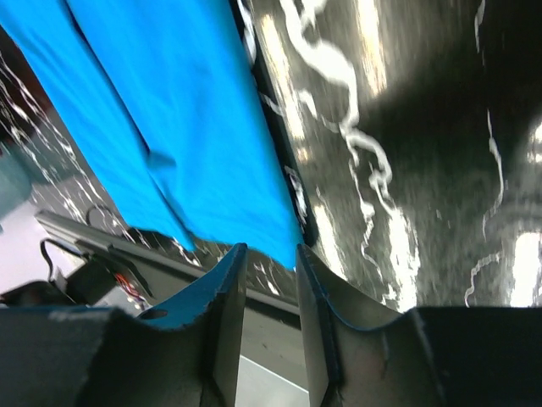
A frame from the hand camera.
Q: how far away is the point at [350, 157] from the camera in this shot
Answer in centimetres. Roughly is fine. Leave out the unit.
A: 15
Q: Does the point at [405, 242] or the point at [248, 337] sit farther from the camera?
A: point at [248, 337]
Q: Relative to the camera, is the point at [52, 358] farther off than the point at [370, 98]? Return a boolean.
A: false
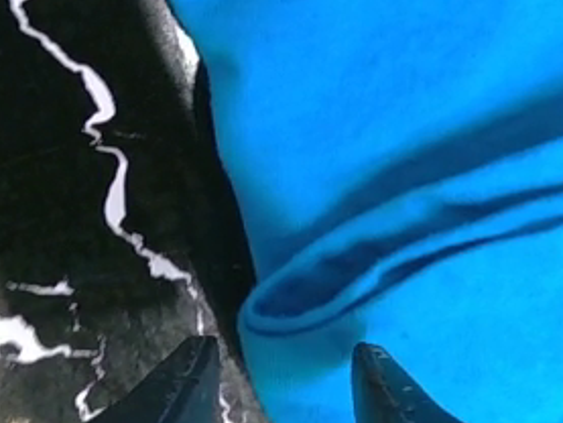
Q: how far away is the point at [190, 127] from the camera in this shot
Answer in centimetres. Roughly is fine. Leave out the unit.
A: 15
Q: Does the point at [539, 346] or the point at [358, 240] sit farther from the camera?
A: point at [539, 346]
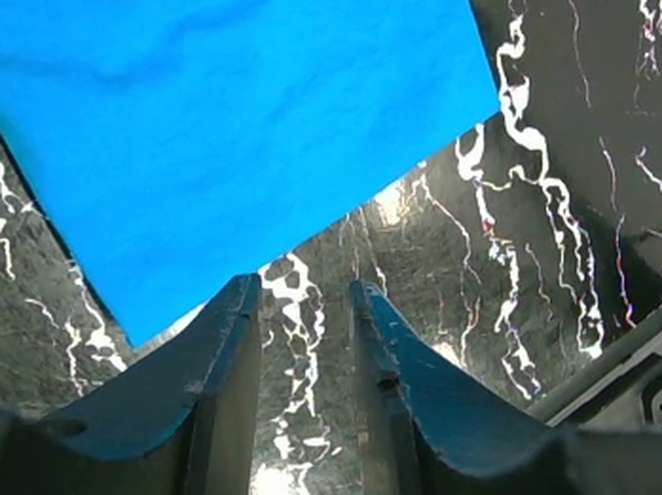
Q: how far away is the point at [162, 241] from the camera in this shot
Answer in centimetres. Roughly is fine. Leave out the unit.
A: 32
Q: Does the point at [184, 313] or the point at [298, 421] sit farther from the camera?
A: point at [298, 421]
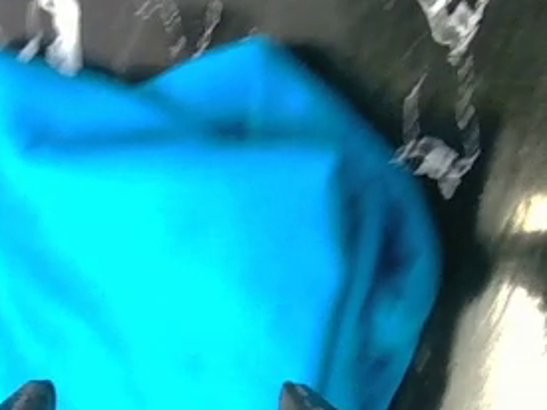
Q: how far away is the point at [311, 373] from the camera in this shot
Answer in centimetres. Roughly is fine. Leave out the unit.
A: 17
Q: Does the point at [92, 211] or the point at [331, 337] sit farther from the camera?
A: point at [92, 211]
